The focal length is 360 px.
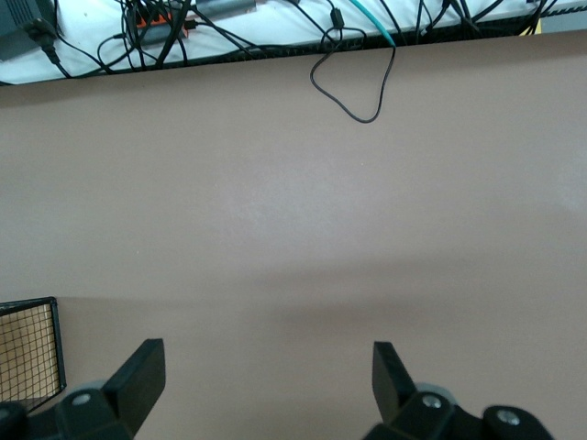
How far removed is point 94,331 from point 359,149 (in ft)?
1.753

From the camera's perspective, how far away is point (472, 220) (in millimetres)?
561

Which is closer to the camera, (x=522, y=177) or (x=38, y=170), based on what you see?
(x=522, y=177)

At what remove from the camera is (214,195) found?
58.2 cm

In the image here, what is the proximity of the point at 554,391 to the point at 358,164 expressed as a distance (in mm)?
472

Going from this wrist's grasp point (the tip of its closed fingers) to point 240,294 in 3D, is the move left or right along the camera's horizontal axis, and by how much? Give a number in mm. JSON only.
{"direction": "left", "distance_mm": 79}

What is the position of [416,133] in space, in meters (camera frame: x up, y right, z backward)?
(0.141, 0.194, -0.567)

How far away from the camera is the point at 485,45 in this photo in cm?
56.3

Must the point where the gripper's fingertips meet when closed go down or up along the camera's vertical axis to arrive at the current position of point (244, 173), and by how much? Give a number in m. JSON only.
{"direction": "up", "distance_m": 0.138}

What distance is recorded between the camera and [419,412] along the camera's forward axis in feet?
0.328

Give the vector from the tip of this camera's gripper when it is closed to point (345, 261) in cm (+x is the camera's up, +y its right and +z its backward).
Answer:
(-0.5, 9.0, -40.7)

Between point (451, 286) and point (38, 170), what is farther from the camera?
point (38, 170)

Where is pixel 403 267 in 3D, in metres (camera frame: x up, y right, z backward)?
(-0.073, 0.171, -0.566)

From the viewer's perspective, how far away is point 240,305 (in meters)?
0.578

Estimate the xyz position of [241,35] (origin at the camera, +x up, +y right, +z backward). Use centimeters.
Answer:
(30.2, -8.8, -57.2)

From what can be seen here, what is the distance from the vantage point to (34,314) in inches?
21.77

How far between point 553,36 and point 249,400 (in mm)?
760

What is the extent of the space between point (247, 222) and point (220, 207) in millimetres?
50

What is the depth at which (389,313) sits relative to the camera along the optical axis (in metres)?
0.566

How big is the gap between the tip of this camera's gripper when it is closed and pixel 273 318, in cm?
42.3

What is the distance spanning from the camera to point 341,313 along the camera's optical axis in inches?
22.43

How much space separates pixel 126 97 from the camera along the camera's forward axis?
592mm

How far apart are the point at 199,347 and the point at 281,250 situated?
0.687 feet

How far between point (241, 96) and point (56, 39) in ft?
1.065
